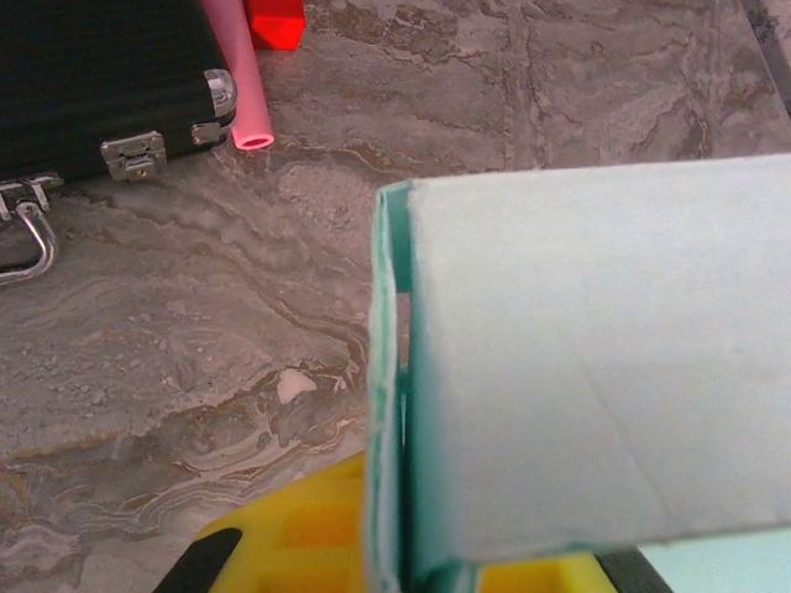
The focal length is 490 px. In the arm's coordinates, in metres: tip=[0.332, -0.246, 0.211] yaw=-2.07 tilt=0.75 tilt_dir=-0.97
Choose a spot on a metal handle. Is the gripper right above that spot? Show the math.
Metal handle: at (29, 213)
Where the gripper would land: (272, 425)
Error right in the picture ≈ -0.117 m
Error up in the picture ≈ 0.096 m
Picture right, in the arm's axes = (cos(yaw), sin(yaw)) = (cos(-2.07), sin(-2.07)) = (-0.479, -0.878)
Picture up, in the arm's axes = (-sin(yaw), cos(yaw)) = (0.878, -0.479)
Move = error right · picture right + error up · picture up = -0.117 · (-0.479, -0.878) + 0.096 · (0.878, -0.479) = (0.140, 0.057) m
Target = tip + move = (0.332, -0.246) + (0.140, 0.057) = (0.472, -0.189) m
Distance to move = √(0.140² + 0.057²) = 0.151 m
Lined up (within 0.02 m)? 0.151 ≥ 0.02, so no
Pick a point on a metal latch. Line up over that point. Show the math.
Metal latch: at (136, 157)
Where the gripper would land: (272, 425)
Error right in the picture ≈ -0.076 m
Error up in the picture ≈ 0.126 m
Picture right, in the arm's axes = (cos(yaw), sin(yaw)) = (cos(-2.07), sin(-2.07)) = (-0.479, -0.878)
Picture up, in the arm's axes = (-sin(yaw), cos(yaw)) = (0.878, -0.479)
Move = error right · picture right + error up · picture up = -0.076 · (-0.479, -0.878) + 0.126 · (0.878, -0.479) = (0.147, 0.006) m
Target = tip + move = (0.332, -0.246) + (0.147, 0.006) = (0.479, -0.240) m
Distance to move = √(0.147² + 0.006²) = 0.147 m
Lined up to begin with (within 0.02 m)? 0.147 ≥ 0.02, so no
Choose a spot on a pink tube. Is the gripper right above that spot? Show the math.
Pink tube: at (251, 130)
Where the gripper would land: (272, 425)
Error right in the picture ≈ -0.023 m
Error up in the picture ≈ 0.159 m
Picture right, in the arm's axes = (cos(yaw), sin(yaw)) = (cos(-2.07), sin(-2.07)) = (-0.479, -0.878)
Picture up, in the arm's axes = (-sin(yaw), cos(yaw)) = (0.878, -0.479)
Move = error right · picture right + error up · picture up = -0.023 · (-0.479, -0.878) + 0.159 · (0.878, -0.479) = (0.151, -0.056) m
Target = tip + move = (0.332, -0.246) + (0.151, -0.056) = (0.483, -0.302) m
Distance to move = √(0.151² + (-0.056)²) = 0.161 m
Lined up (within 0.02 m)? 0.161 ≥ 0.02, so no
